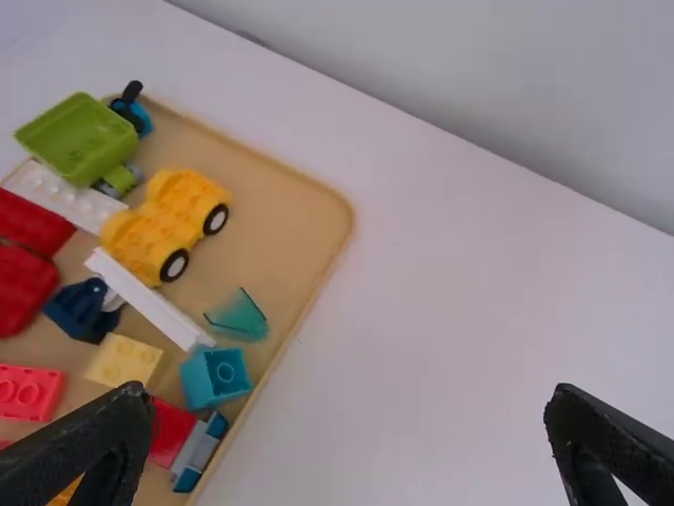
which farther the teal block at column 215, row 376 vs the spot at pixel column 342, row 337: The spot at pixel column 342, row 337.
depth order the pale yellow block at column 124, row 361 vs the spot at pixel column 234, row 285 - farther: The spot at pixel column 234, row 285.
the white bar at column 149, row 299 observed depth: 10.4 in.
